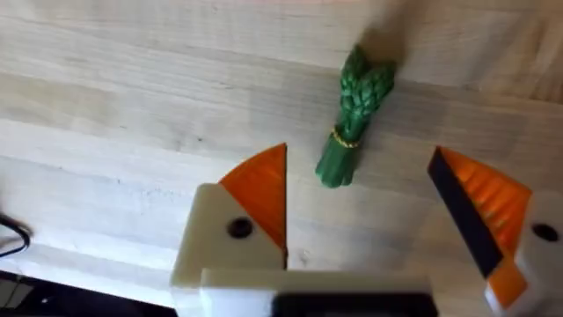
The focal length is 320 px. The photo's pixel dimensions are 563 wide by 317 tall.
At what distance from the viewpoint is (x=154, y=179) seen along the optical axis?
29.4 cm

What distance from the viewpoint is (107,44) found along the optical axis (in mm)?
242

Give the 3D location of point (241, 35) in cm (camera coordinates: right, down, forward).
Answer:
(-2.6, -8.6, 22.0)

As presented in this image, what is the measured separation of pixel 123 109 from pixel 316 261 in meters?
0.22

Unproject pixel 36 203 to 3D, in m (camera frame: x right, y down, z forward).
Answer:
(-0.259, 0.045, 0.342)

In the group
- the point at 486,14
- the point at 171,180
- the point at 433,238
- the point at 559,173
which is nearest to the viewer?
the point at 486,14

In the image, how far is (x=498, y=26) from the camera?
0.624 feet

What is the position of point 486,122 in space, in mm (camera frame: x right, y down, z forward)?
(140, -26, 216)

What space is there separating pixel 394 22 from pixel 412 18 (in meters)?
0.01

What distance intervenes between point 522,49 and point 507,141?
0.06 metres

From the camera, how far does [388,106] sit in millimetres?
223

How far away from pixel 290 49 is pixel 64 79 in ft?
0.62

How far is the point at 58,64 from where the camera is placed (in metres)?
0.26

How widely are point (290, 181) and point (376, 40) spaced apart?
0.12m

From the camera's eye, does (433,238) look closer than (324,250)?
Yes

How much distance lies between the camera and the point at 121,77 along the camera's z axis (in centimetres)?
25.2

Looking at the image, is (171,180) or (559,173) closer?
(559,173)

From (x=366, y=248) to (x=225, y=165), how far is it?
0.14 metres

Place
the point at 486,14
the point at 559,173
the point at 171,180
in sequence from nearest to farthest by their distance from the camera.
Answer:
the point at 486,14 < the point at 559,173 < the point at 171,180

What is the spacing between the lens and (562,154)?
0.22 metres

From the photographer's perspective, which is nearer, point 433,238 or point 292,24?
point 292,24

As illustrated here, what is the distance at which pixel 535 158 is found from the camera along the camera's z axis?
22.2cm

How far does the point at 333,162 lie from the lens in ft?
0.75
